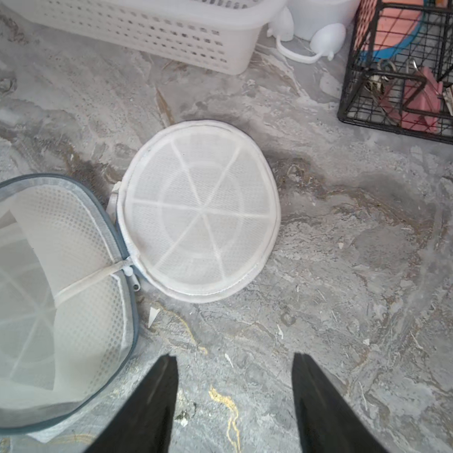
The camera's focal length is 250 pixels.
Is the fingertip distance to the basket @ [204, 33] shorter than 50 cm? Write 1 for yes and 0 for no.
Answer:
1
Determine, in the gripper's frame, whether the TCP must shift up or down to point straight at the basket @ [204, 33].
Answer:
up
